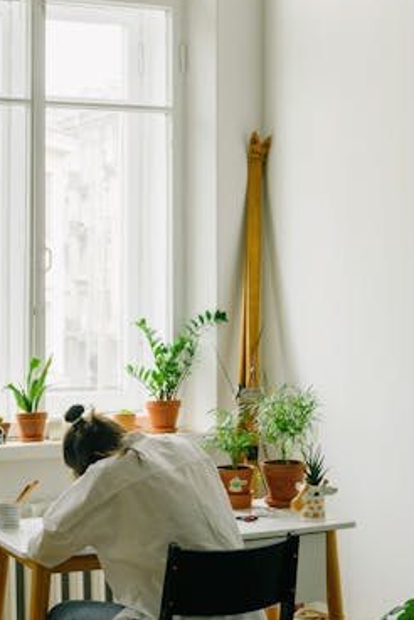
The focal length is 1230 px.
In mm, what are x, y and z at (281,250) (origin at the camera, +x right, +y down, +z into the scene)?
(320, -255, 5292)

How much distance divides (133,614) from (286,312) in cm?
213

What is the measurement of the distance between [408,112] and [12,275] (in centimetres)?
181

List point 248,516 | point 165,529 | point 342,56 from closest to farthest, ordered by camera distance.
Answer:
point 165,529 < point 248,516 < point 342,56

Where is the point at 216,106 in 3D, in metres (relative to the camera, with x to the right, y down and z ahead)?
(0.04, -0.87, 5.33)

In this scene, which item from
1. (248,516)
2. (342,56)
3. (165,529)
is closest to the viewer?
(165,529)

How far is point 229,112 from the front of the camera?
5367 mm

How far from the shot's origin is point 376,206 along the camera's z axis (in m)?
4.66

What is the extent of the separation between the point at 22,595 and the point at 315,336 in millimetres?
1582

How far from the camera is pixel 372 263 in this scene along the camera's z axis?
4.67 metres

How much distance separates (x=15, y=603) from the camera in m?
4.82

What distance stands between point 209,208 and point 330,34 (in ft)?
2.99

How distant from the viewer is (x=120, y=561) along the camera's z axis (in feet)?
10.9

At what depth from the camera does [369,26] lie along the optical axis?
4.71m

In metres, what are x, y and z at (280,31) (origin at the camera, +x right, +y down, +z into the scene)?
(0.31, -1.19, 5.33)

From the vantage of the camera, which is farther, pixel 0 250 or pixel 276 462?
pixel 0 250

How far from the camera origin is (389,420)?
15.0 ft

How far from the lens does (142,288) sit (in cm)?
554

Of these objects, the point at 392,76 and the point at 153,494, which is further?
the point at 392,76

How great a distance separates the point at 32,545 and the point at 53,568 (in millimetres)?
102

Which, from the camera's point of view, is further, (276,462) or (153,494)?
(276,462)

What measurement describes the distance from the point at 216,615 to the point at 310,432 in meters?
1.96

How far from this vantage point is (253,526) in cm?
394
